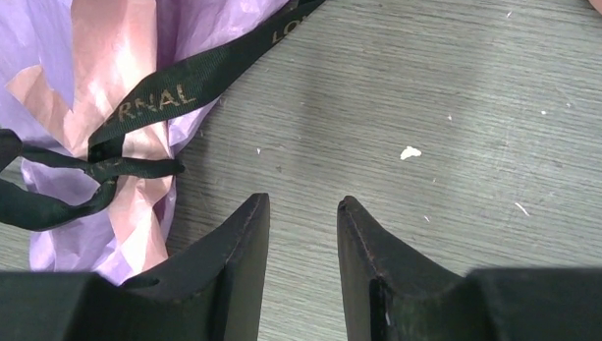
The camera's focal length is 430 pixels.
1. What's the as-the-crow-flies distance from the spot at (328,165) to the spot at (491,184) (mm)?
about 86 mm
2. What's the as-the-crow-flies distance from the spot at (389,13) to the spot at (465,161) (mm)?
about 85 mm
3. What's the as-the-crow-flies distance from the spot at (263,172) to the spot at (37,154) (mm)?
about 114 mm
